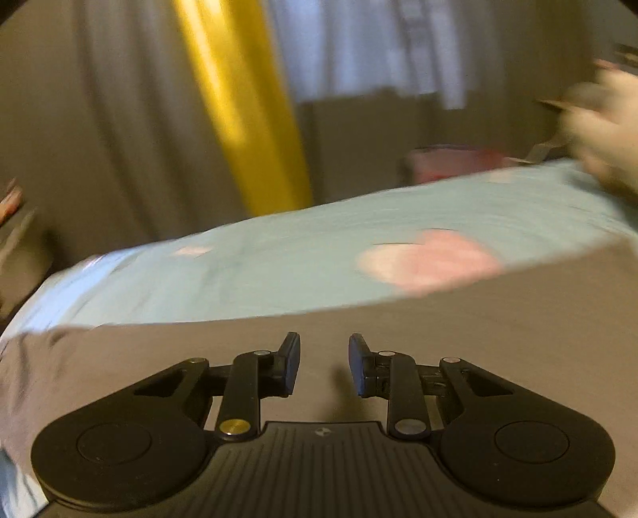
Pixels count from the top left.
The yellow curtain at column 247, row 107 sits 1032 mm from the camera.
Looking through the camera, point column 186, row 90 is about 1010 mm away.
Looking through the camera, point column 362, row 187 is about 1263 mm away.
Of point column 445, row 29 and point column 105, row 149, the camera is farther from point column 105, row 149.
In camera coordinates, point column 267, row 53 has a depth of 925 mm.
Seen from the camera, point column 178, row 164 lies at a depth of 1183 mm.
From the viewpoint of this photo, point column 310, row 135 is 1166 mm away.
